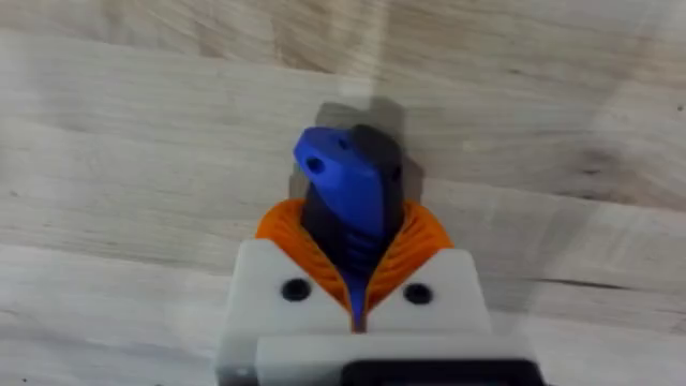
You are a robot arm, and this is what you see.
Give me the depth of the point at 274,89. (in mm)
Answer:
175 millimeters
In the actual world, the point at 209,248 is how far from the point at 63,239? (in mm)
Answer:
90 millimeters
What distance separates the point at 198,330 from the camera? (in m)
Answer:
0.280 meters
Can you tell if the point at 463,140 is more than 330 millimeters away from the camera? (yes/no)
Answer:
no
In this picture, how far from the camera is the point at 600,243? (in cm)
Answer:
21.1 centimeters
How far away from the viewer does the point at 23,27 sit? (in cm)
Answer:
16.6 centimeters
